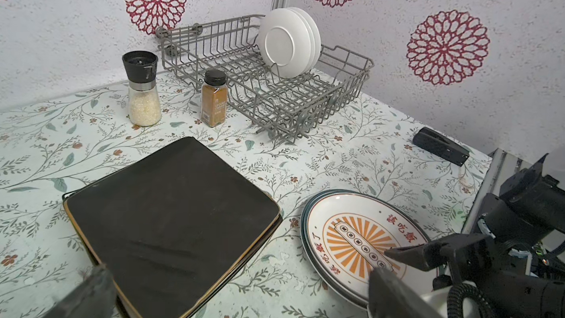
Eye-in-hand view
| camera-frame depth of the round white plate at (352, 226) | 415 mm. |
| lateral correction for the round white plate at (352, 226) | Right. |
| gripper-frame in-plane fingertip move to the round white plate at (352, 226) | Right 169 mm / down 223 mm. |
